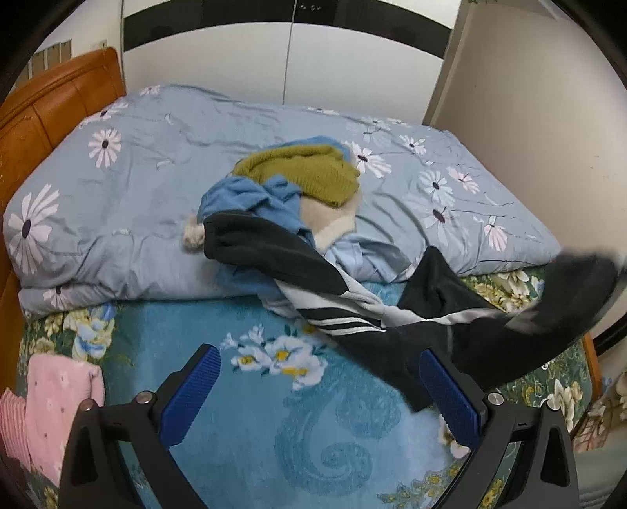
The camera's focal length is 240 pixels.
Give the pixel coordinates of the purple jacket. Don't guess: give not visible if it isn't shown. not visible
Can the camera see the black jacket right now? Yep.
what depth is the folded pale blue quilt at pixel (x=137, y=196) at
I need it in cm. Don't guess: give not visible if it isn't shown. The depth is 52.2 cm.
